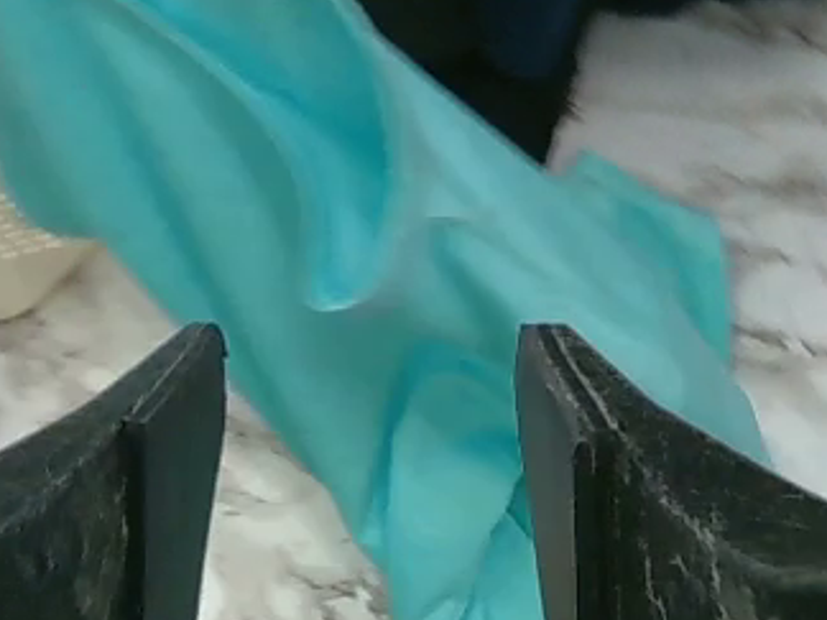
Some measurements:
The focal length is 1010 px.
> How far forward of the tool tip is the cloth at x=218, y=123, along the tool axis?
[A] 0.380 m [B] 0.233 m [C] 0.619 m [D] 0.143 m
D
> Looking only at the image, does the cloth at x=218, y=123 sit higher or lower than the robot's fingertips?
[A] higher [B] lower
A
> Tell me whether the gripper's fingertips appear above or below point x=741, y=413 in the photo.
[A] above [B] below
A
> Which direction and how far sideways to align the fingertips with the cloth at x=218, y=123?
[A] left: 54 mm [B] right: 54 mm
A
